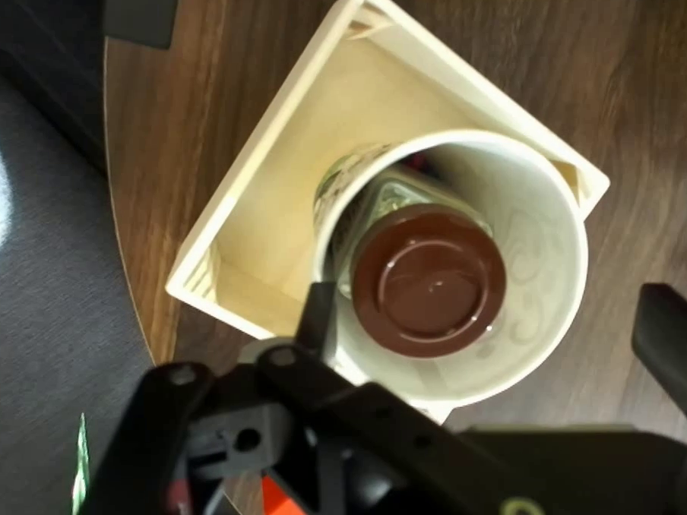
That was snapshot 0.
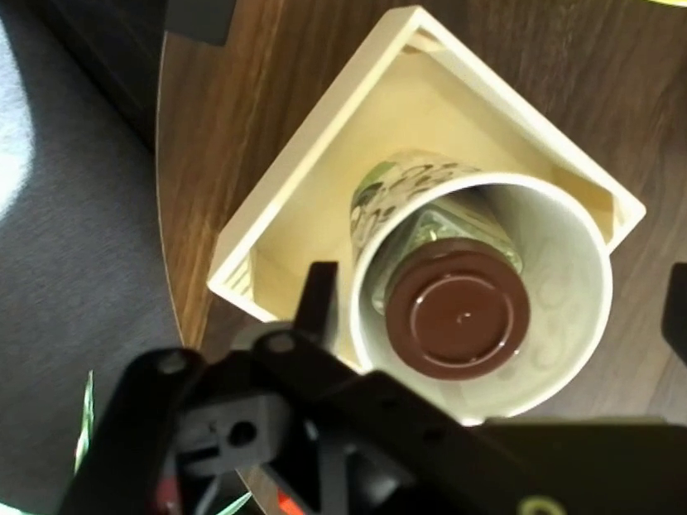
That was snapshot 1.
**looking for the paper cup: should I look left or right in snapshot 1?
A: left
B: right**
B

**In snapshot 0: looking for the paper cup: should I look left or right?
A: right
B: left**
A

